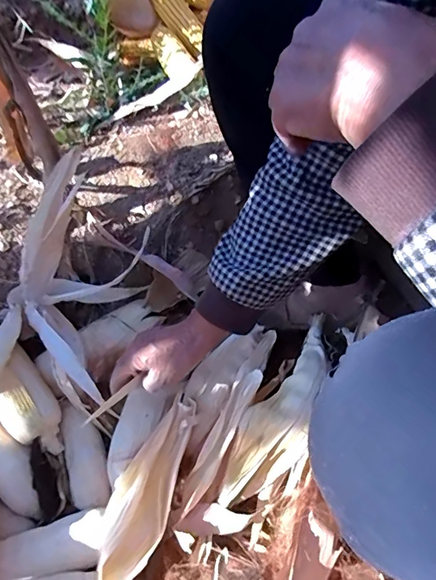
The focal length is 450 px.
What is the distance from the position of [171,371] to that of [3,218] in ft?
1.35

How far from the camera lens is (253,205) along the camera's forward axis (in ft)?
1.38

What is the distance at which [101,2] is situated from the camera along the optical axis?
31.32 inches

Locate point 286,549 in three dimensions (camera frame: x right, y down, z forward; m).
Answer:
(0.069, 0.260, 0.447)

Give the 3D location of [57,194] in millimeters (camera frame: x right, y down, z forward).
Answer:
(-188, -112, 521)

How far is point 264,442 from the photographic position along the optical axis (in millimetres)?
509

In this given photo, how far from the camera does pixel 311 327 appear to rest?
583mm

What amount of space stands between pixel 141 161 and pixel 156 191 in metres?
0.07

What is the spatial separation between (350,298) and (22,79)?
1.527 ft

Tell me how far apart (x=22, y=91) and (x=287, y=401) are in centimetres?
44.6

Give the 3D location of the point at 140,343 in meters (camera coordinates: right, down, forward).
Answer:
(-0.088, 0.061, 0.508)

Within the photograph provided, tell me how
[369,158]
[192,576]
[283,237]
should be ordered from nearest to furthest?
[369,158]
[283,237]
[192,576]

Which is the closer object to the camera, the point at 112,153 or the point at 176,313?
the point at 176,313

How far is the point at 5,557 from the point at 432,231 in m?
0.54

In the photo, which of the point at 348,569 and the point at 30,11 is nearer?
the point at 348,569

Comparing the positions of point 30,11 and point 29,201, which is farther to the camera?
point 30,11

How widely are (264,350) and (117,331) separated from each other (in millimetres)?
207

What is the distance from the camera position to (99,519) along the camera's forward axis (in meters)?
0.49

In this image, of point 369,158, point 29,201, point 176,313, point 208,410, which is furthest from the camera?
point 29,201

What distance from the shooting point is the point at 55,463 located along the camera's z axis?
1.822 feet

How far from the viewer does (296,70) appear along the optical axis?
0.768 ft

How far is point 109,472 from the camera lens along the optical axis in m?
0.56

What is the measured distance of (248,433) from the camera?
1.658ft
